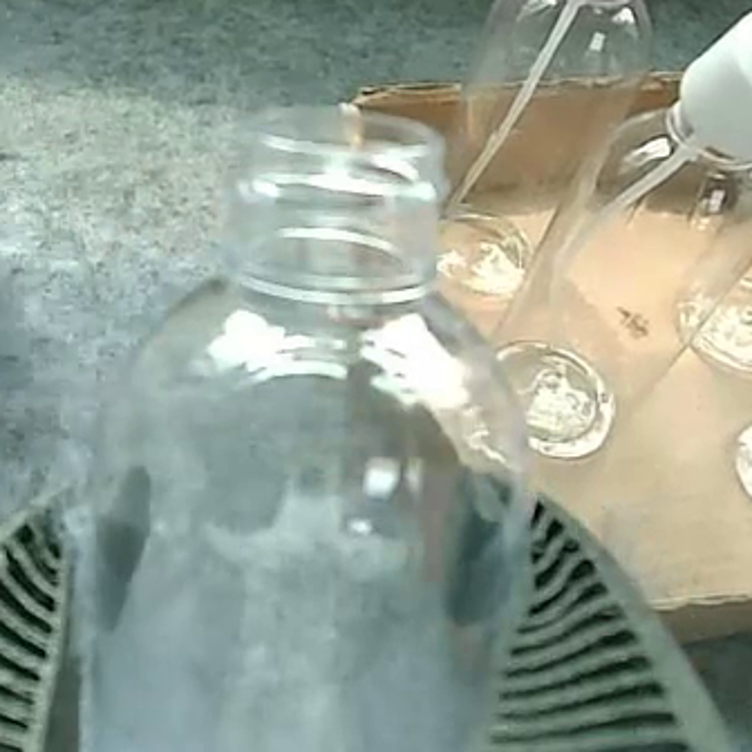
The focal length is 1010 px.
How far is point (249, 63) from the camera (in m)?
0.352
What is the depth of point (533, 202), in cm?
31.2
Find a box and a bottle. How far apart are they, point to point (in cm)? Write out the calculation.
Box: pixel (724, 574), depth ≈ 25.3 cm
Bottle: pixel (569, 21), depth ≈ 23.0 cm
Difference in the image plane ≈ 13.9 cm
Depth difference = 25.3 − 23.0 = 2.3 cm
Straight-line distance = √(difference in the image plane² + depth difference²) = √(13.9² + 2.3²) = 14.1 cm
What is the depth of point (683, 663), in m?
0.090
